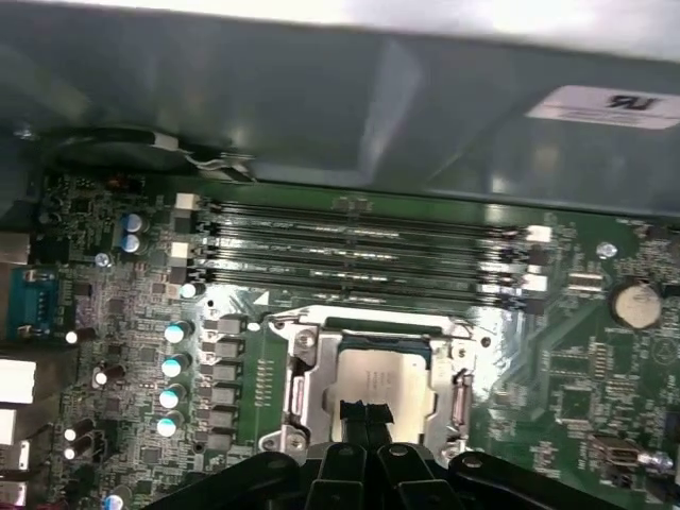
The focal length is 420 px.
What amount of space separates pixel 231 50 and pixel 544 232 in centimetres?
14.6

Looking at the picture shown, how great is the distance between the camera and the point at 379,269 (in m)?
0.192

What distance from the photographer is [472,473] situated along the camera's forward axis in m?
0.105

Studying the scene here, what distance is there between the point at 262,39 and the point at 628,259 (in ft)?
0.640

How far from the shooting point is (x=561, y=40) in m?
0.063

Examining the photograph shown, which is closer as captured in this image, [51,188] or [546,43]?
[546,43]

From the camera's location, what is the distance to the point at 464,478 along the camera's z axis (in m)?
0.105

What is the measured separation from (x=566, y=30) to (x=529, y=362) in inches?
6.54

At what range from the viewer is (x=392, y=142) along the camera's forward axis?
12.5 centimetres

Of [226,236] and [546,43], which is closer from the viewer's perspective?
[546,43]

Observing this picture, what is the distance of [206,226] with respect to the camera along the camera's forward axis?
18.2 cm

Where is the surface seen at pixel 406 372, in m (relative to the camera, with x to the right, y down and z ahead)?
(0.029, 0.050, 0.186)

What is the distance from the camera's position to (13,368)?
0.532 feet

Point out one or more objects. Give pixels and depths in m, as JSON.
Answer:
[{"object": "small square cpu", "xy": [385, 374], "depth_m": 0.186}, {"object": "metal bracket", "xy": [300, 374], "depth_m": 0.188}]

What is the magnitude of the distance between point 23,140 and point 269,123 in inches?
3.48

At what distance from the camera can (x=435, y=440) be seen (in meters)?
0.187

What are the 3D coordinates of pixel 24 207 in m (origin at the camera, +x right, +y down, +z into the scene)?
(-0.136, -0.023, 0.179)
